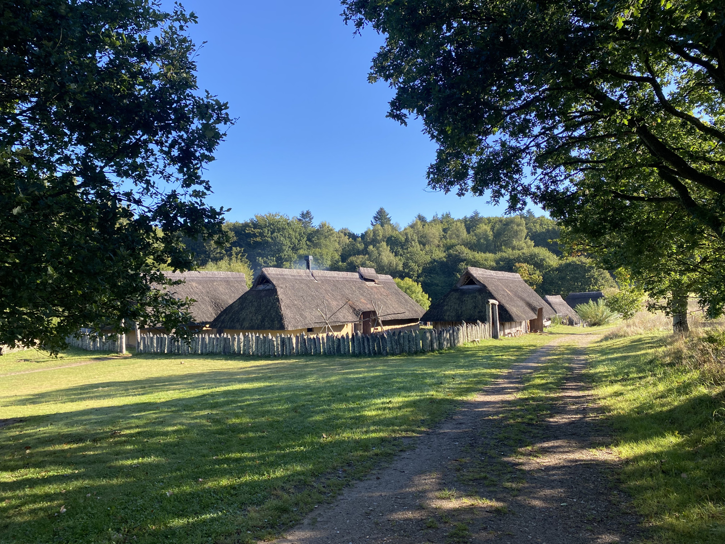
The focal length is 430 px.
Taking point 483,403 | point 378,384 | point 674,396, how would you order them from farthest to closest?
point 378,384
point 483,403
point 674,396

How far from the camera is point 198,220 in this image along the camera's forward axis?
5.88 metres

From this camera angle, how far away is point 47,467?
5.66 metres

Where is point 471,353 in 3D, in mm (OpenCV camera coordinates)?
(4767, 3563, 18812)

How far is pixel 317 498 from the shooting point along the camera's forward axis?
4.74 meters

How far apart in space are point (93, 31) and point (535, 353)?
18.1 m

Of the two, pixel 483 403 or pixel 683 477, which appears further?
pixel 483 403

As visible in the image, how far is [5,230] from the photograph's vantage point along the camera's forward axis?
4.50 meters

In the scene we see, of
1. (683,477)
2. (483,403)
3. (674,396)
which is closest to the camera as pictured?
(683,477)

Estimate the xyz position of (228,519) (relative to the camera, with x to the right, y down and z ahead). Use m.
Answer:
(-1.33, 2.44, 4.27)

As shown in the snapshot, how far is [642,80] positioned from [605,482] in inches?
224

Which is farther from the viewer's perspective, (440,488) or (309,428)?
(309,428)

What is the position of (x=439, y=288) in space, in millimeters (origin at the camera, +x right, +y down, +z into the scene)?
(10638, 2277, 59469)

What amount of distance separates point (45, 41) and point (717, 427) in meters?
9.49

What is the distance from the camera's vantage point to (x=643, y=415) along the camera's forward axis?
7.29m

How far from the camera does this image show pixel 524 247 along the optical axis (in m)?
72.6

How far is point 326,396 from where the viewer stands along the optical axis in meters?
9.69

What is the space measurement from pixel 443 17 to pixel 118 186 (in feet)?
16.9

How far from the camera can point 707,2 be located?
4391mm

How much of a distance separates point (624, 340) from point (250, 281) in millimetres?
46218

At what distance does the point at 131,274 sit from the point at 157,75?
9.44 ft

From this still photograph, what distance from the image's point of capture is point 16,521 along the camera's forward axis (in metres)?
4.29

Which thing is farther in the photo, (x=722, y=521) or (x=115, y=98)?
(x=115, y=98)
